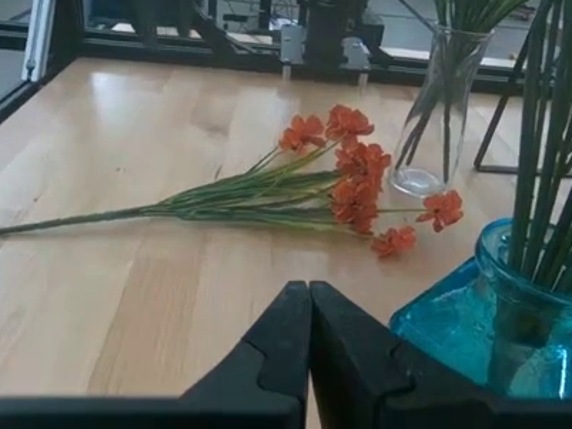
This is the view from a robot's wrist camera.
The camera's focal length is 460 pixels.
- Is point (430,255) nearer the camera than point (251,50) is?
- Yes
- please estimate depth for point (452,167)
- 0.429 meters
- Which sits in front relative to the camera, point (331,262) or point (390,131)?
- Point (331,262)
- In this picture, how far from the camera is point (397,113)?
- 0.579 meters
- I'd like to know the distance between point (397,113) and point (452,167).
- 0.171 meters
